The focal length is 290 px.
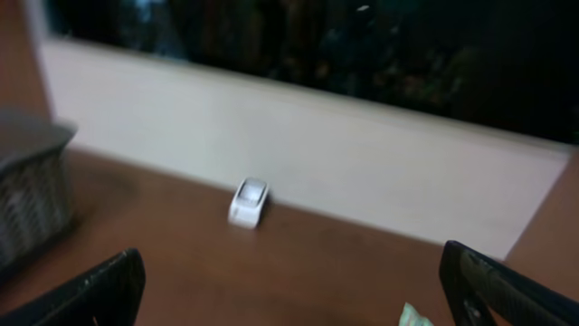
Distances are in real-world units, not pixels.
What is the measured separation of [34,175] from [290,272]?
59.5 centimetres

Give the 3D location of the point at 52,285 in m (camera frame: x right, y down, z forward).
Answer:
(-0.514, 0.271, 0.636)

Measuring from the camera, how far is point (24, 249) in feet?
2.023

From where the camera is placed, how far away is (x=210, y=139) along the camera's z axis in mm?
968

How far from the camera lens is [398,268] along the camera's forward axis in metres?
0.798

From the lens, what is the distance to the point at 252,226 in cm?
87.1

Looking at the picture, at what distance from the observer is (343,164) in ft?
2.900

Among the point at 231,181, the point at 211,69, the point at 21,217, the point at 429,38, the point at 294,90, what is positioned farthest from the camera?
the point at 231,181

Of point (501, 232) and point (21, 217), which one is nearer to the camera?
point (21, 217)

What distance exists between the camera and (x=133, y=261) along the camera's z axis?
88mm

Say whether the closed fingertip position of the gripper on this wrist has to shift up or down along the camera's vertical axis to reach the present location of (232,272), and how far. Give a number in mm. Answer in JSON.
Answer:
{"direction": "down", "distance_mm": 238}

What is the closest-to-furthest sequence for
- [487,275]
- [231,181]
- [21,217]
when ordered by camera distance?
[487,275], [21,217], [231,181]

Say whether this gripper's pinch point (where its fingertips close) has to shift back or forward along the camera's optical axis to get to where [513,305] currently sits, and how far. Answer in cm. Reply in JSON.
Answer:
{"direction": "back", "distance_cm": 2.9}

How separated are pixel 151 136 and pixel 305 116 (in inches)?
22.01

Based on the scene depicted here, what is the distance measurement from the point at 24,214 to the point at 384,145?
2.796 feet

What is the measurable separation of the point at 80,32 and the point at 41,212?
66.2 cm

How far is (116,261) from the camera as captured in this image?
0.082 meters

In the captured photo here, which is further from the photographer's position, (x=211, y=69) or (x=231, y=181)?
(x=231, y=181)

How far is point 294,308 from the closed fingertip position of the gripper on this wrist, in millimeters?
640

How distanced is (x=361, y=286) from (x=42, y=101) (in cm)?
115.7

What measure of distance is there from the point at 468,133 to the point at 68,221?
102.0cm

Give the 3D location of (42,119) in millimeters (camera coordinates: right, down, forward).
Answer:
(-592, -101, 703)

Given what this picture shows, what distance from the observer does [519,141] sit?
73.5 centimetres

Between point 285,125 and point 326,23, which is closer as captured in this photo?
point 326,23

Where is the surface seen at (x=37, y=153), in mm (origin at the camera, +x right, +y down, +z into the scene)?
(-487, -16, 567)

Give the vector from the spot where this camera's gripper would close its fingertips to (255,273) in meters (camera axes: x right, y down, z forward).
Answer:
(-0.078, 0.245, 0.636)

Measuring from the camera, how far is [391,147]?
2.703 ft
